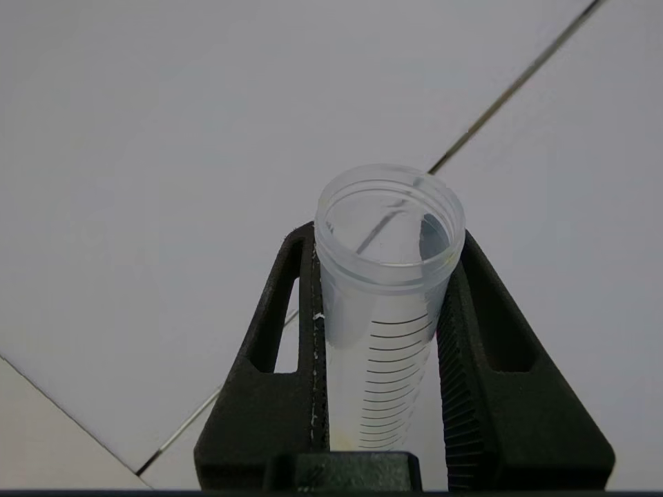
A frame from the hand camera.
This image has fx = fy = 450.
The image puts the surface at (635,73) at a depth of 27 cm.
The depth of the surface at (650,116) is 28 cm.
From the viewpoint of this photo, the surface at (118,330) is 34 cm away.
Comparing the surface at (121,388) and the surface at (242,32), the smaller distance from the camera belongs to the surface at (242,32).
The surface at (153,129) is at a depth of 28 cm.
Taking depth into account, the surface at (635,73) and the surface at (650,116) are 3 cm apart.
